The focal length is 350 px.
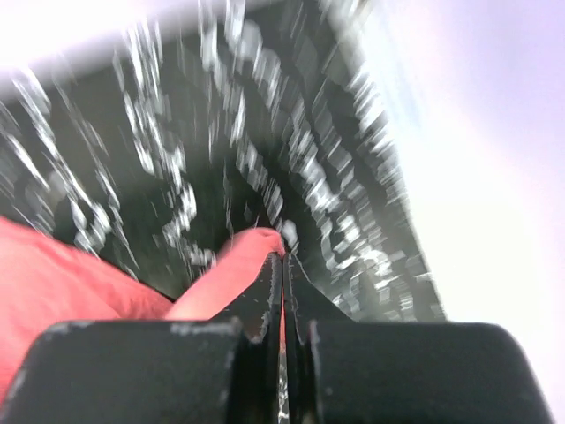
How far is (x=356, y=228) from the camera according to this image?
1.414ft

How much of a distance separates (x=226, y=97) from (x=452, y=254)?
345mm

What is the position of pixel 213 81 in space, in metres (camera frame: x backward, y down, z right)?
(-0.426, -0.166, -0.090)

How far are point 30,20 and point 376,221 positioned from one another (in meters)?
0.417

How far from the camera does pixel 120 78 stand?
424mm

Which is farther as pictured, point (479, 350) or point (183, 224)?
point (183, 224)

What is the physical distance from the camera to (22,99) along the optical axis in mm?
421

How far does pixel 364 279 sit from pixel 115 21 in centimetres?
40.6

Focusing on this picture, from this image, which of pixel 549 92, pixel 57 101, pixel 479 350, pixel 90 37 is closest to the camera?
pixel 479 350

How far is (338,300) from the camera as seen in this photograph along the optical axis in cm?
43.1

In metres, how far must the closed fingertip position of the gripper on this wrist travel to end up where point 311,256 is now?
0.285

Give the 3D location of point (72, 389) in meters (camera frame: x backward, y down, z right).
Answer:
(-0.030, 0.015, -0.019)

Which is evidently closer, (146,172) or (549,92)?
(549,92)

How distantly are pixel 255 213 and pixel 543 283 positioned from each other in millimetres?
308

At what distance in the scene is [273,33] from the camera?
1.402 ft

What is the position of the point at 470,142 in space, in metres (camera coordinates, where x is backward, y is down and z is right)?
(-0.356, -0.076, 0.191)

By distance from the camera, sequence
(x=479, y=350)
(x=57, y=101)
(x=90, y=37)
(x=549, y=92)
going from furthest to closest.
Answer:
(x=57, y=101) → (x=90, y=37) → (x=549, y=92) → (x=479, y=350)

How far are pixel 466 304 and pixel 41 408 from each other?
48.5 cm

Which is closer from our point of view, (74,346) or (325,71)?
(74,346)

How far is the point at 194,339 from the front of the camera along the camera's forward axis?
33 mm

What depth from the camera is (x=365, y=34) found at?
436mm

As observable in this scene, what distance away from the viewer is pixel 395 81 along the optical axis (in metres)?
0.433

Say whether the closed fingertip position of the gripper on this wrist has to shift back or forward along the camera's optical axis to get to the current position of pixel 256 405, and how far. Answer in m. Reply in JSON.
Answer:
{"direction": "back", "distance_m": 0.089}

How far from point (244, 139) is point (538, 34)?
0.298m

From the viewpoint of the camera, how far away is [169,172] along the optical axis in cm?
42.6

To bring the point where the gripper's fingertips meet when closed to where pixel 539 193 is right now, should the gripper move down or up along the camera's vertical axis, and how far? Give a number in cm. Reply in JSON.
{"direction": "up", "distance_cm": 3.9}

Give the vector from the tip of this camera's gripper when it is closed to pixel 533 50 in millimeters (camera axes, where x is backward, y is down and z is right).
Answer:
(-104, -142, 185)
